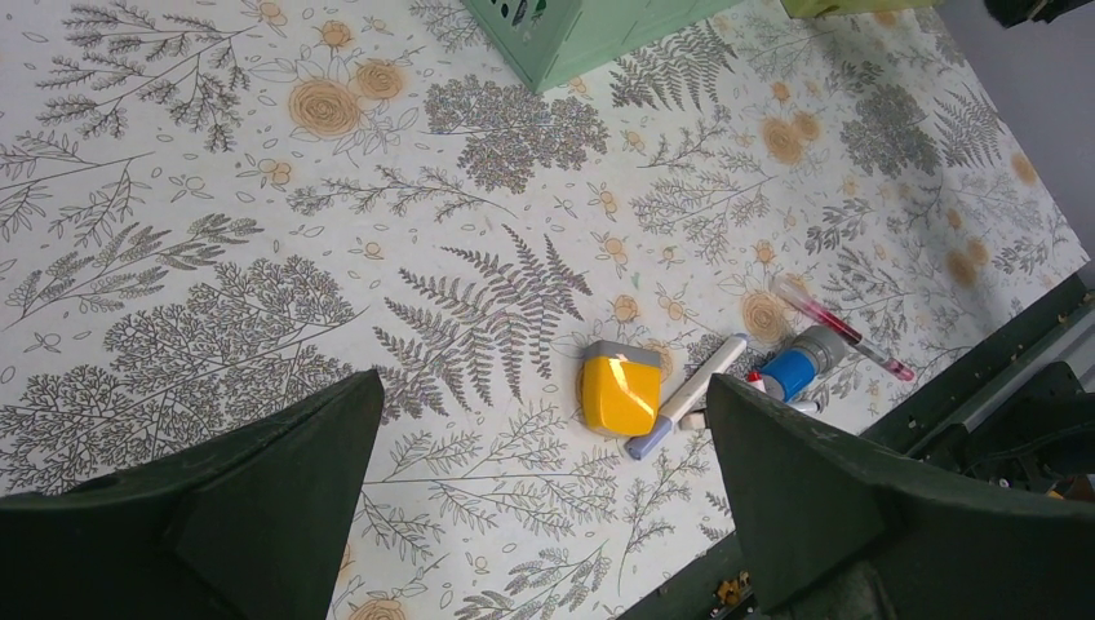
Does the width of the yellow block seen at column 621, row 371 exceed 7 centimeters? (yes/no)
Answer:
no
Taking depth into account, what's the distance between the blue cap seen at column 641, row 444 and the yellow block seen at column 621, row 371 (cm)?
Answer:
Close to 4.7 centimeters.
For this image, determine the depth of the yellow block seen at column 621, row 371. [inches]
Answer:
Roughly 12.7 inches from the viewpoint.
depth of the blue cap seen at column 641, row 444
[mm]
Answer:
Roughly 331 millimeters.
